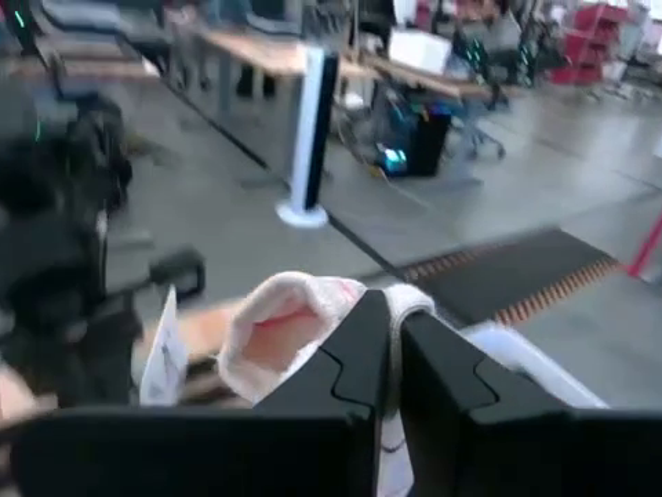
In terms of distance to the camera, which is greater: pixel (655, 205) or pixel (222, 253)?
[1] pixel (222, 253)
[2] pixel (655, 205)
-> [2]
Between pixel (395, 120) and pixel (586, 202), how far is it?
[1] 0.8 m
[2] 1.5 m
-> [2]
Going by depth from the camera, is pixel (586, 202) the nearer one relative to pixel (218, 294)?
[1] Yes
[2] No
-> [2]
Need depth of pixel (350, 145) from the camera.
[1] 10.1 m
[2] 3.4 m
[3] 2.0 m
[4] 5.9 m
-> [2]
